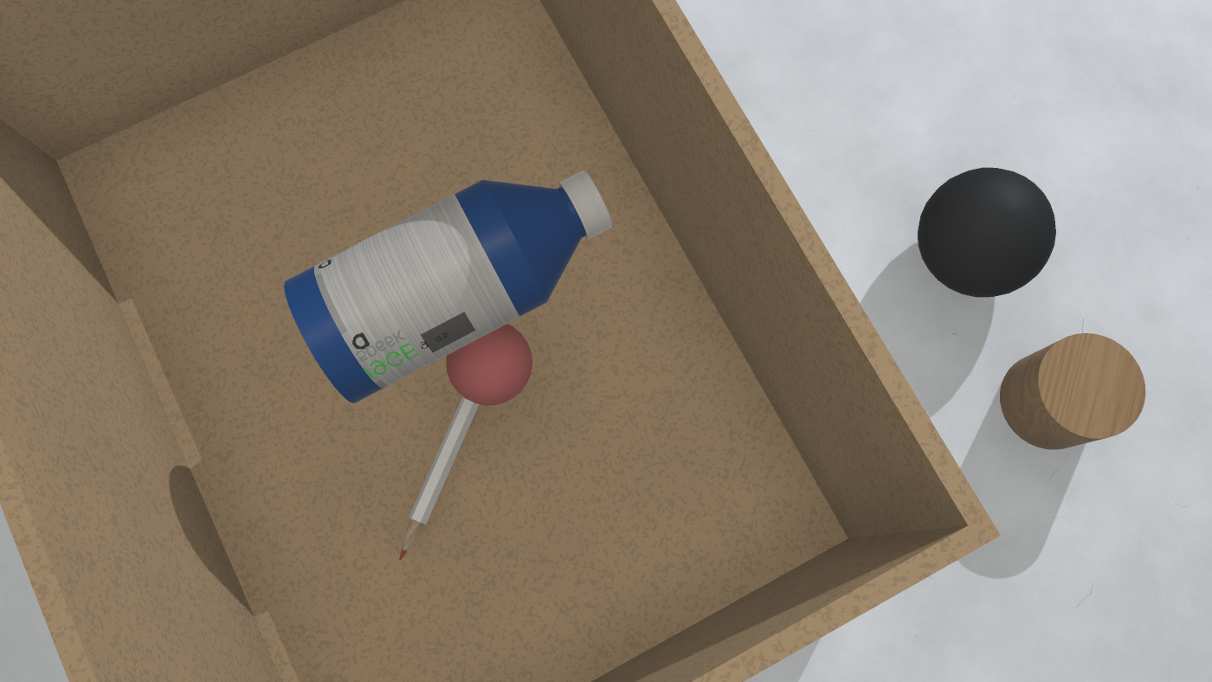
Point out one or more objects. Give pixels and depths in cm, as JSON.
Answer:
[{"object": "pencil", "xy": [439, 471], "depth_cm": 49.7}, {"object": "bottle", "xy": [440, 279], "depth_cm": 42.4}]

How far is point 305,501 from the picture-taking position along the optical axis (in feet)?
1.647

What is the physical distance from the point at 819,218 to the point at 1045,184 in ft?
0.425

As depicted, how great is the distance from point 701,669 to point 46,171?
16.87 inches

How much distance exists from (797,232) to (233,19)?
0.331 meters

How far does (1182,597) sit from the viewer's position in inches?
19.54

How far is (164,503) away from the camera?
1.482ft

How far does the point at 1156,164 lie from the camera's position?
549 millimetres

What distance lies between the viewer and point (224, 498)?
1.647ft

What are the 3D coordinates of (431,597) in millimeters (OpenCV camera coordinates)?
(-88, 129, 491)

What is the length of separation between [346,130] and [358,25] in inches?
2.57

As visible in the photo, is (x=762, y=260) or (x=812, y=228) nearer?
(x=812, y=228)

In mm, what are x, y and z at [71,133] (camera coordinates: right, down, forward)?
(-290, -113, 529)

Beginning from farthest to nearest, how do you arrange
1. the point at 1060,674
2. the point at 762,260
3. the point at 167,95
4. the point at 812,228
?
the point at 167,95 → the point at 1060,674 → the point at 762,260 → the point at 812,228

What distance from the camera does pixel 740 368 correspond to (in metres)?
0.519

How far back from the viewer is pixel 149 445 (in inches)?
18.43

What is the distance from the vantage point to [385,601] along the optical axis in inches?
19.33

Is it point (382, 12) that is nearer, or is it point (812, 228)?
point (812, 228)
